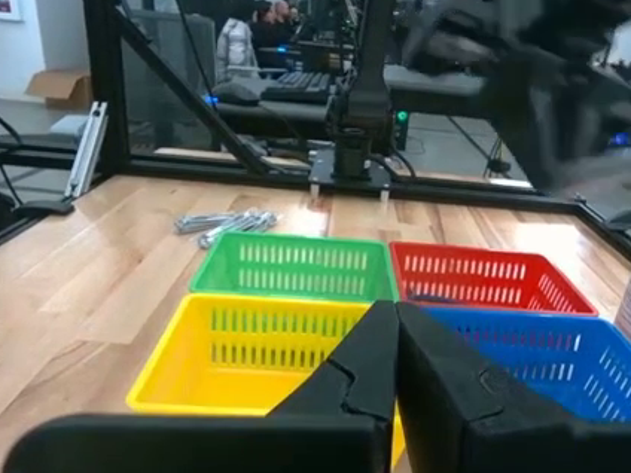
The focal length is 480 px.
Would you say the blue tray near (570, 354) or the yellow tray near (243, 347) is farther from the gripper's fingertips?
blue tray

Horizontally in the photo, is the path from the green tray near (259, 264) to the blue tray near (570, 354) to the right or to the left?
right

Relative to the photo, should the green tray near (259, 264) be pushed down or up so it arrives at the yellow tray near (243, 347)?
down

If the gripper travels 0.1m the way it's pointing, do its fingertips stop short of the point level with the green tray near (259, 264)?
Yep

